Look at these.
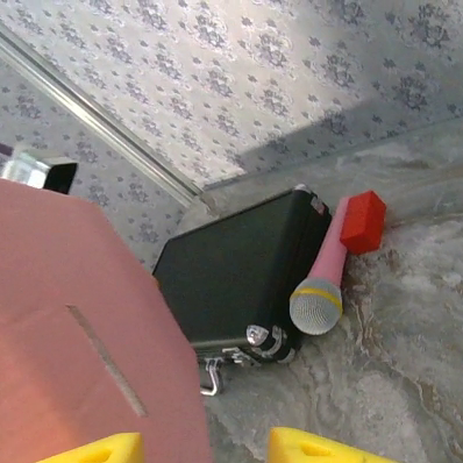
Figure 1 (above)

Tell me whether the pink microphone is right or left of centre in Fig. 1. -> right
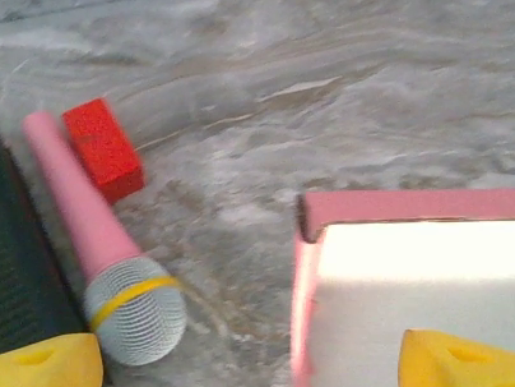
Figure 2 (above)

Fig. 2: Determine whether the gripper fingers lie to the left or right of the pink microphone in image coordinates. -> right
